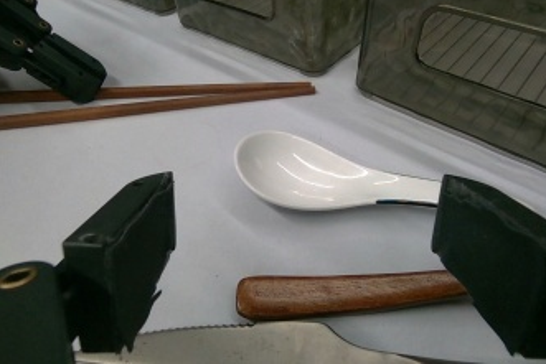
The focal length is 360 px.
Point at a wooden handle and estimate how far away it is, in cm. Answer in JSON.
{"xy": [274, 297], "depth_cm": 13.5}
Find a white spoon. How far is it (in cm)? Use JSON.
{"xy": [299, 177], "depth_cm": 17.1}
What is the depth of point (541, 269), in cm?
6.2
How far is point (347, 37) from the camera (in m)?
0.240
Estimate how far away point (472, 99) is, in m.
0.175
